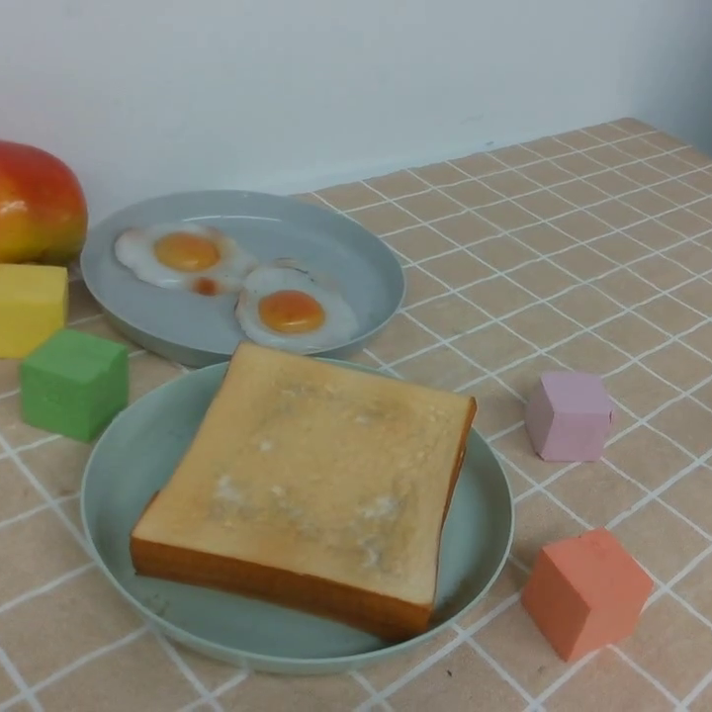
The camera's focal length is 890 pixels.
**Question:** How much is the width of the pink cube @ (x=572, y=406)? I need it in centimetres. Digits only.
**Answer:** 4.8

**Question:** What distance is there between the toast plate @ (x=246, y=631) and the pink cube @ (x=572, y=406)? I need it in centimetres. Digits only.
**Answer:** 19.8

